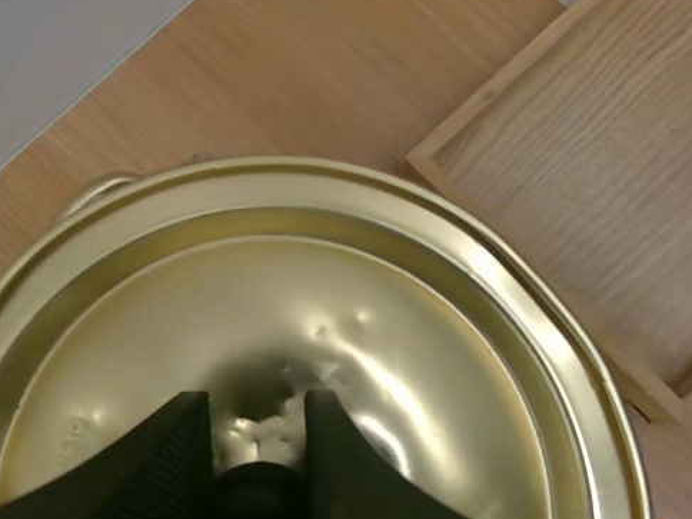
What depth does the camera see the lid at (422, 349) at?
=> 14.1 centimeters
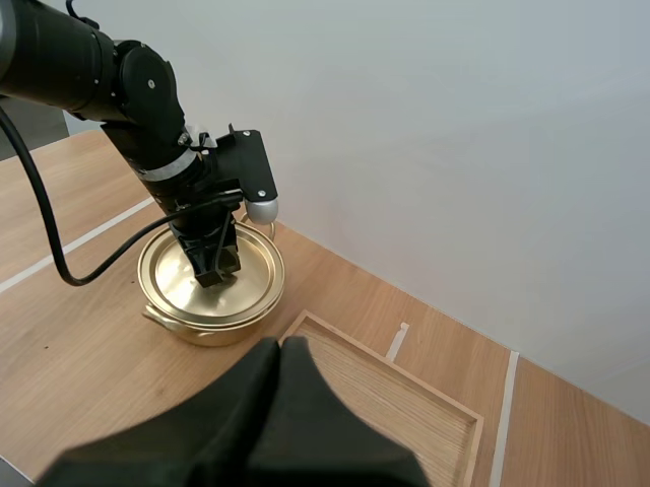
What depth does the camera see the pot at (208, 300) at?
=> 44.1 centimeters
